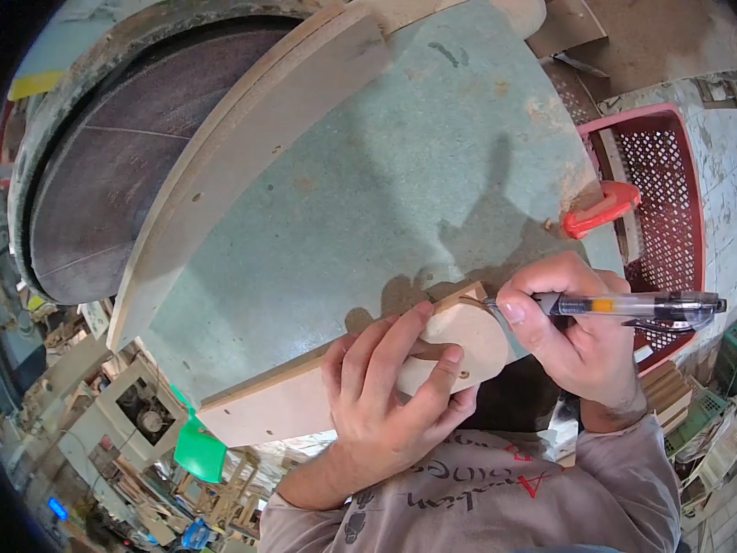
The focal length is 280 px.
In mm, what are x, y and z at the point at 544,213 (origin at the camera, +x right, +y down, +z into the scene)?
(106, -39, 145)

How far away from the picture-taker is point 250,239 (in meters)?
0.192

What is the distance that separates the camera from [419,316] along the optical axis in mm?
162

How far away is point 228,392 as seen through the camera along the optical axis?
0.269 m

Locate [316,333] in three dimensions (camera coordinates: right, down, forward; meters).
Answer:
(-0.040, 0.043, 0.210)

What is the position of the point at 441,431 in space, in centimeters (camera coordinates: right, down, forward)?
(5.0, 11.1, 17.6)

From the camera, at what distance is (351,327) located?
0.200 metres

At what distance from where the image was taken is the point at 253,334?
0.225 metres

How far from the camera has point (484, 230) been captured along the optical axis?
158 millimetres

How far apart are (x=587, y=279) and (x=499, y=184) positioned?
0.250 ft

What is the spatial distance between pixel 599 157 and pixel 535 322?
0.780 meters

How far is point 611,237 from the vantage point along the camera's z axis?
138mm

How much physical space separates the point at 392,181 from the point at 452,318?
3.51 inches

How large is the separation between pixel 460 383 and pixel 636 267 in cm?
92.7

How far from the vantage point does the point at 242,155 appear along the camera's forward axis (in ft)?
0.542

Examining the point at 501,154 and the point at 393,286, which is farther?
the point at 393,286

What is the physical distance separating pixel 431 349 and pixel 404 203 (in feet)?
0.307

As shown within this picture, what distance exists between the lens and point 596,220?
0.403 ft
